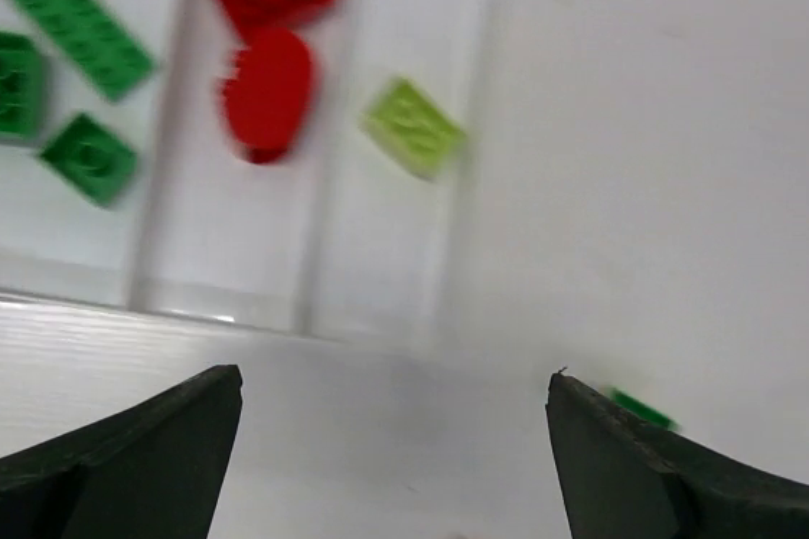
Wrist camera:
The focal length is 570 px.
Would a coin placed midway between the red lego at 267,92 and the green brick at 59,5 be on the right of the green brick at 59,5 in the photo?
yes
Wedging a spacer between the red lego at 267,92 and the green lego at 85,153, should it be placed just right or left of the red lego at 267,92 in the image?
left
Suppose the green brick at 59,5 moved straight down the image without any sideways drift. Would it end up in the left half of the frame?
yes
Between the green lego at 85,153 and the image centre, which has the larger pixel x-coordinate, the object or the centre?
the centre
